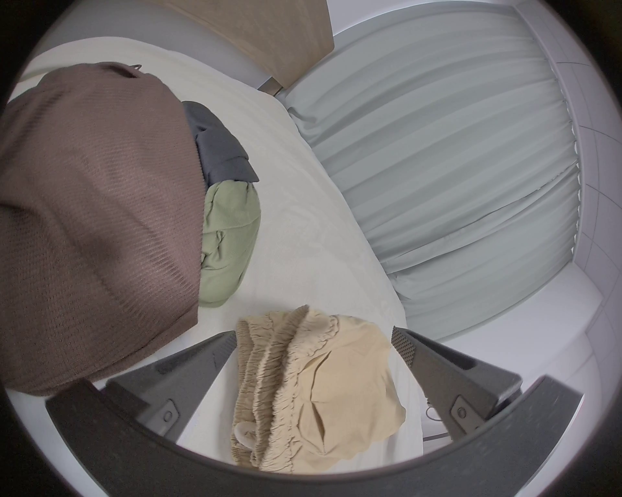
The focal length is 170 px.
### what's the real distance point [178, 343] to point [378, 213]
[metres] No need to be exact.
1.17 metres

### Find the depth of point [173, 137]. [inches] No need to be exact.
4 inches

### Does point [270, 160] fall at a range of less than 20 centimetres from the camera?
no

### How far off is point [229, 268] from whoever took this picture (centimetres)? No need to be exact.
14 centimetres

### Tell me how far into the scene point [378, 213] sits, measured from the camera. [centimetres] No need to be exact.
108 centimetres

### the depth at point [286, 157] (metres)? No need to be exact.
0.45 metres

